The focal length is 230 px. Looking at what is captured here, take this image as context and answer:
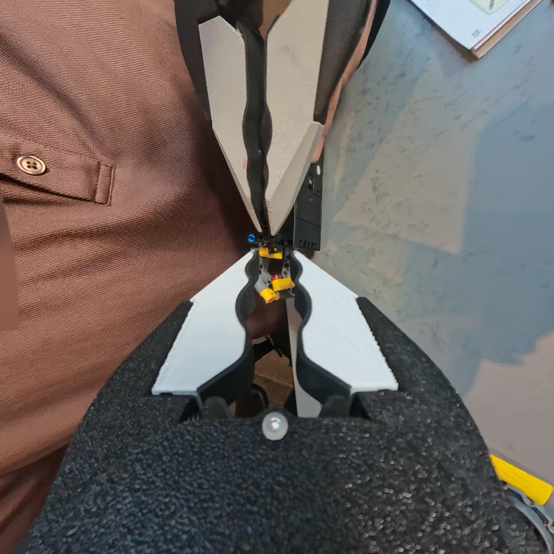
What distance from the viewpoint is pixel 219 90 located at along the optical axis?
0.388 feet

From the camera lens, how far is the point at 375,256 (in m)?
0.192

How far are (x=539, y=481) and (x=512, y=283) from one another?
4.52 inches

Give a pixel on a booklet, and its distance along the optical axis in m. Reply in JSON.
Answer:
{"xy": [473, 21], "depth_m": 0.134}

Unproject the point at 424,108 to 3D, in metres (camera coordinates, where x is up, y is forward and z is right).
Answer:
(0.115, 0.159, 0.101)

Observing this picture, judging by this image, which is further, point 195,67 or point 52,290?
point 52,290

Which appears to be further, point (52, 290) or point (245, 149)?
point (52, 290)

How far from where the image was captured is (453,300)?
0.159 m

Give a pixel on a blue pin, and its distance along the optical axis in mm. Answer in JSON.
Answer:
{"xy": [251, 238], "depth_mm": 159}

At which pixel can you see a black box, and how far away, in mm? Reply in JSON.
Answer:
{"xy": [308, 215], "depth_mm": 191}

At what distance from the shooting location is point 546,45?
120mm

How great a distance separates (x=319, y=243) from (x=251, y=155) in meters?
0.110

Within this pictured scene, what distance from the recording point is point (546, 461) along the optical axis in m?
0.136

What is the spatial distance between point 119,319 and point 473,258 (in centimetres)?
24.4

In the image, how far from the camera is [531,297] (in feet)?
0.438

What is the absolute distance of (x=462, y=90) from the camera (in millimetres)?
145

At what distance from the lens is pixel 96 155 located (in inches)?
6.03

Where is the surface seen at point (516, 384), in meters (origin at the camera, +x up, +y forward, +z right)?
(-0.066, 0.141, 0.146)

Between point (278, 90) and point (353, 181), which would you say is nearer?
point (278, 90)

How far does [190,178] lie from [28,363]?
0.530 feet
